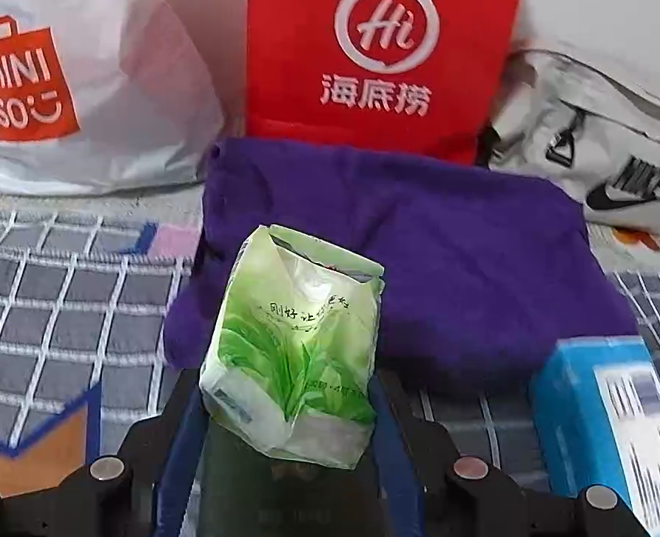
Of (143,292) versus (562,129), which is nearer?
(143,292)

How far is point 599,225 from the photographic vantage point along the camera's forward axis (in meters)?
0.471

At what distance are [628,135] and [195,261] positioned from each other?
0.443 m

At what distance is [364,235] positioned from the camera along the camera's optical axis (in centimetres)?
36.8

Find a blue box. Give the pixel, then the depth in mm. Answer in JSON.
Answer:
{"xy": [613, 434], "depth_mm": 217}

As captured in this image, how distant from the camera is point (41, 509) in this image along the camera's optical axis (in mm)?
61

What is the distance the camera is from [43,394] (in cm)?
23.7

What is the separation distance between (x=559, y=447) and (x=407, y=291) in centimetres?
15.9

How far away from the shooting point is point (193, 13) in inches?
15.90

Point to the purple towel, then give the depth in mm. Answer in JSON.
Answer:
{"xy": [399, 264], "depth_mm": 359}

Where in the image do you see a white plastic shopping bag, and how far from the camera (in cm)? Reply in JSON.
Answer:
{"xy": [58, 4], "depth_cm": 21.8}

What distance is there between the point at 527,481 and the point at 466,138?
30.7 centimetres

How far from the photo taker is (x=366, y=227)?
1.225 feet

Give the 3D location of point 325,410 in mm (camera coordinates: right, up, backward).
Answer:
(-1, -36, -111)

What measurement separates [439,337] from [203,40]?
0.376 metres

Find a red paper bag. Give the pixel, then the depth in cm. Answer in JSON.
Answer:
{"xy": [384, 19], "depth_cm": 32.8}

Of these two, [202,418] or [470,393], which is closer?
[202,418]

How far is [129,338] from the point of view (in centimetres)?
27.7

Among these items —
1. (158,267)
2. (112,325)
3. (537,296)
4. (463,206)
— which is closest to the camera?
(112,325)

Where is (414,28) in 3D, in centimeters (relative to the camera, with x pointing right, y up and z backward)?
(7.3, 19.6, -33.3)

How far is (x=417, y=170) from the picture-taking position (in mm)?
416

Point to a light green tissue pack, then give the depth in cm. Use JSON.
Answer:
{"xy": [295, 352], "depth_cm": 12.2}
